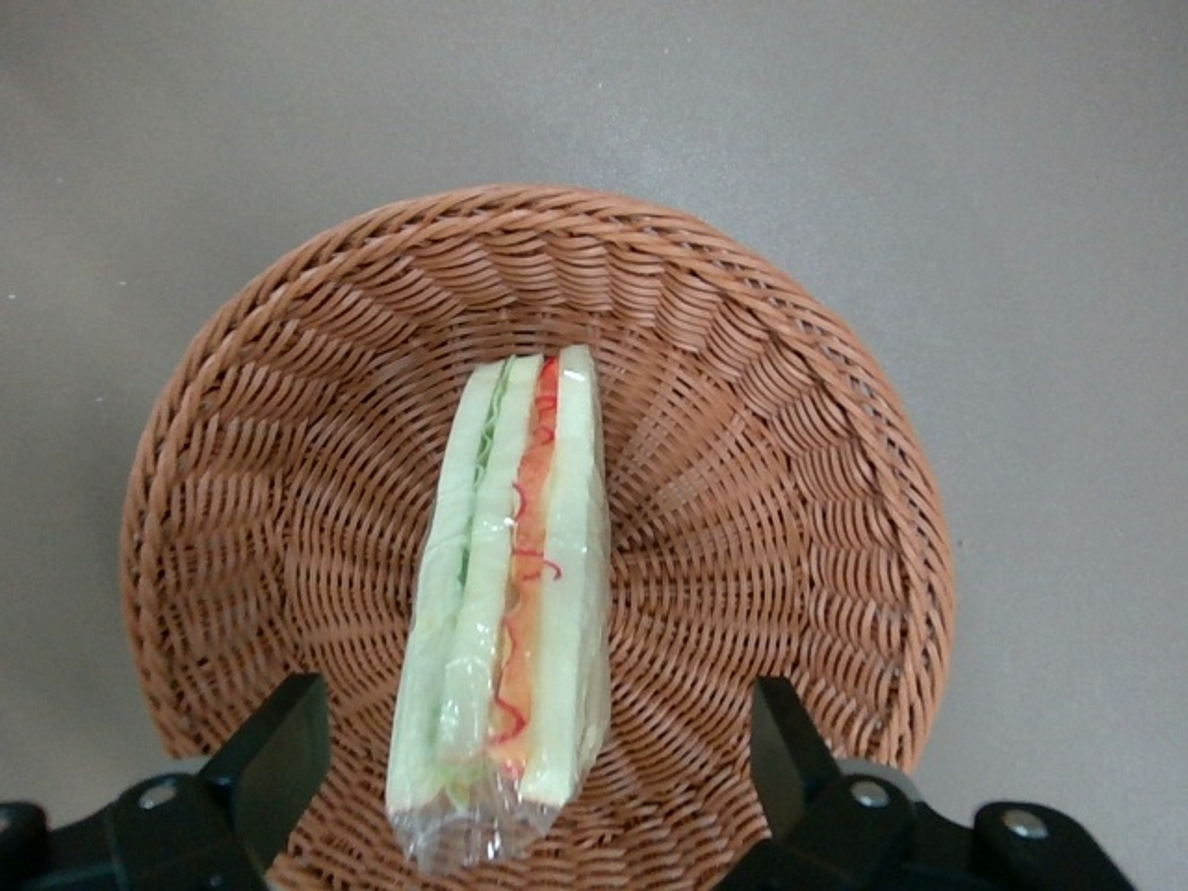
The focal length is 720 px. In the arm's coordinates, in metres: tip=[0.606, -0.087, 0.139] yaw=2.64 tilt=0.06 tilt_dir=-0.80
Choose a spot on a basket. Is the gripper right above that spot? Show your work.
Basket: pixel (782, 546)
Where the gripper would land: (561, 625)
Offset right in the image ≈ 0.080 m
Offset up in the image ≈ -0.004 m
Image right, in the arm's axes = (cos(yaw), sin(yaw)) = (cos(2.64), sin(2.64)) = (-0.877, 0.481)
Image up, in the arm's axes = (-sin(yaw), cos(yaw)) = (-0.481, -0.877)
Move = offset right × image right + offset up × image up = 0.080 × (-0.877, 0.481) + (-0.004) × (-0.481, -0.877) = (-0.068, 0.042) m
Target = tip + move = (0.606, -0.087) + (-0.068, 0.042) = (0.538, -0.045) m
Distance to move = √((-0.068)² + 0.042²) = 0.080 m
Lined up (within 0.02 m)? 0.080 ≥ 0.02, so no
